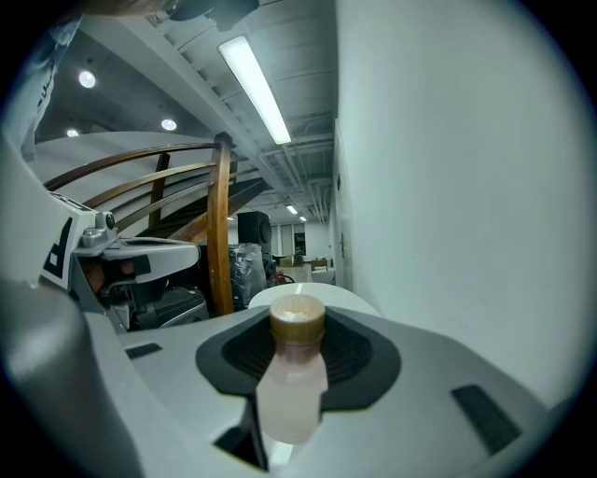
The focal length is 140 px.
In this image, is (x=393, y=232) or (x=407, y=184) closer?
(x=407, y=184)

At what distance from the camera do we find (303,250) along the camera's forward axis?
4047 millimetres

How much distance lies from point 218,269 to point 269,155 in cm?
144.4

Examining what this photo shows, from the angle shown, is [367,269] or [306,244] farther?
[306,244]

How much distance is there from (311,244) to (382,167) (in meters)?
3.665

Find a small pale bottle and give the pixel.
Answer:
(294, 383)

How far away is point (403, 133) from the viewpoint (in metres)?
0.239

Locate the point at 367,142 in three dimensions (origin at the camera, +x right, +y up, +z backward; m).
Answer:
(0.271, 0.383, -0.476)

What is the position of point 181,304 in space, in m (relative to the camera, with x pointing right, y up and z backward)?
(-0.727, -0.416, -0.664)

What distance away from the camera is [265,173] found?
78.27 inches

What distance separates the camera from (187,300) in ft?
2.327

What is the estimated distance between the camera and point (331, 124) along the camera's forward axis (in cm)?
128.9

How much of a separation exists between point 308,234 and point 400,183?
12.345 feet

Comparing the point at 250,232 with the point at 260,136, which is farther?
the point at 250,232

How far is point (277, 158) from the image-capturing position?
5.433ft

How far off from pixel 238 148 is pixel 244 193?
0.543 meters

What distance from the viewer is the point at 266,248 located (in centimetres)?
231.4

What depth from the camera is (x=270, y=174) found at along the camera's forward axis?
2.029 meters
